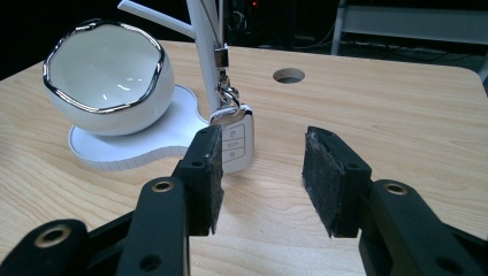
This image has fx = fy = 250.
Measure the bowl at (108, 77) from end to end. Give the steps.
True size ≈ 13.0 cm
Edge pixels: (67, 35), (153, 121)
Size in pixels = sqrt((153 - 67)^2 + (121 - 35)^2) = 122 px
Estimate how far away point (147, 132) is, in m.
0.305
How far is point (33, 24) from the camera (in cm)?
103.7
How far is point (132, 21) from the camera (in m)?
1.406
